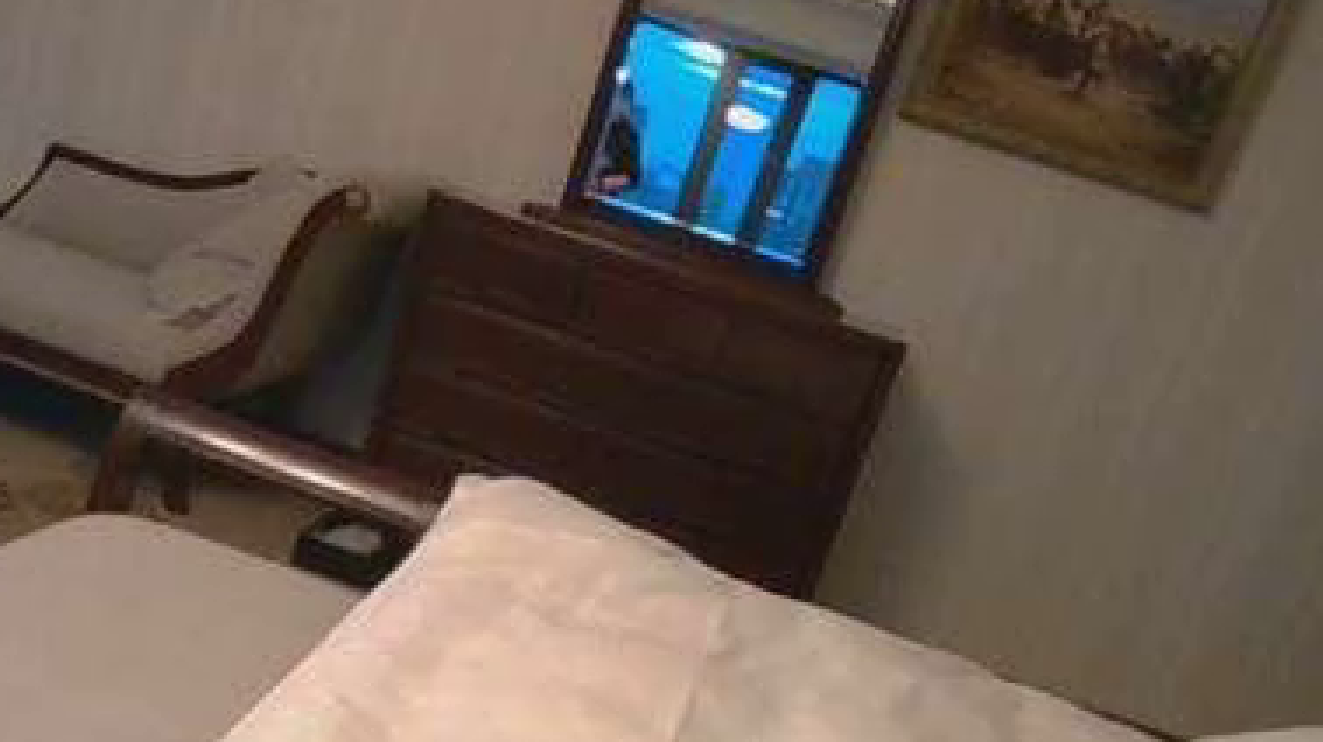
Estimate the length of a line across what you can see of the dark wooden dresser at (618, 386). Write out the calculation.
True size ≈ 110.5 cm
Opposite edges: (407, 319), (858, 462)
Apparent size = √((858 - 407)² + (462 - 319)²) = 473 px
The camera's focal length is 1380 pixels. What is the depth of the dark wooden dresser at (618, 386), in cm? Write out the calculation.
Distance from the camera = focal length × true size / apparent size = 1380 × 110.5 / 473 = 322.4 cm
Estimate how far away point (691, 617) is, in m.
1.53
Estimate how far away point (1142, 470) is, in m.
3.58
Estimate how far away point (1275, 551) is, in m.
3.57
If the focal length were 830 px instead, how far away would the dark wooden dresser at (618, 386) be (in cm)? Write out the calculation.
Distance from the camera = focal length × true size / apparent size = 830 × 110.5 / 473 = 193.9 cm
